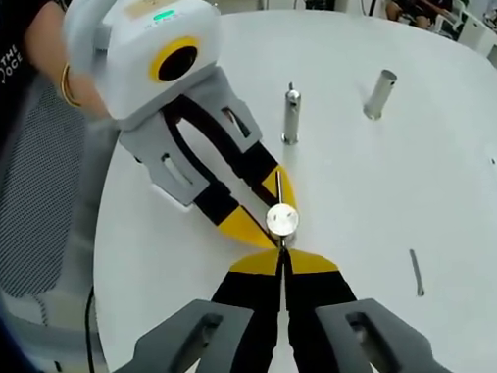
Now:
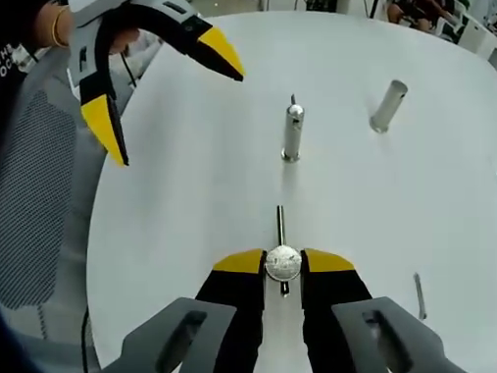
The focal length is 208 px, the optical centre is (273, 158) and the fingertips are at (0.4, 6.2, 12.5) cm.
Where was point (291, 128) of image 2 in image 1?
[290, 111]
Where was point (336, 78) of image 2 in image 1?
[332, 69]
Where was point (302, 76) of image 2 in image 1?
[300, 68]
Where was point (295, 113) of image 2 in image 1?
[292, 97]
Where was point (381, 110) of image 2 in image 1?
[374, 98]
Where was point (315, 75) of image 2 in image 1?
[311, 67]
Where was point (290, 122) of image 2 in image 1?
[289, 105]
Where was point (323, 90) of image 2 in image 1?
[320, 81]
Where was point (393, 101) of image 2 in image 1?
[384, 89]
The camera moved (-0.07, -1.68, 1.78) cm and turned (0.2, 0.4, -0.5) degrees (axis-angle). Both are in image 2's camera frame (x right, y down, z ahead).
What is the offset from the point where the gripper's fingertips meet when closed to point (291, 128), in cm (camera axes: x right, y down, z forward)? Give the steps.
Match in image 1: (290, 111)
Lens distortion: small
With the camera's turn undone = (290, 111) rotated by (-0.2, -0.4, 0.5) degrees = (289, 112)
Parallax in y = 112 - 128 = -16 px
Pixels from centre = 112 - 158 = -46 px
Depth = (focal length * move down - pixels from centre * move ahead) / parallax = (208 * (-1.68) - (-46) * 1.78) / (-16) = (-349.44 - (-81.88)) / (-16) = -267.56 / (-16) = 16.7 cm
Right of the camera = (x - centre x) * depth / focal length = (291 - 273) * 16.7 / 208 = 1.4 cm
Down from the camera = (y - centre y) * depth / focal length = (128 - 158) * 16.7 / 208 = -2.4 cm
From the fingertips = (right, down, depth) - fingertips = (1.4, -2.4, 16.7) - (0.4, 6.2, 12.5) = (1.0, -8.6, 4.2) cm
Would the fingertips close on that exact spot? no
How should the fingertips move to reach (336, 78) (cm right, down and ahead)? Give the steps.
Match in image 1: (332, 69)
Lens distortion: too large to triangulate
Depth by eye: about 27.3 cm
Right of the camera: about 9.1 cm
Down from the camera: about -11.5 cm
From the fingertips = (right, down, depth) - fingertips = (9.1, -11.5, 27.3) - (0.4, 6.2, 12.5) = (8.7, -17.7, 14.8) cm
Would the fingertips close on that exact spot? no
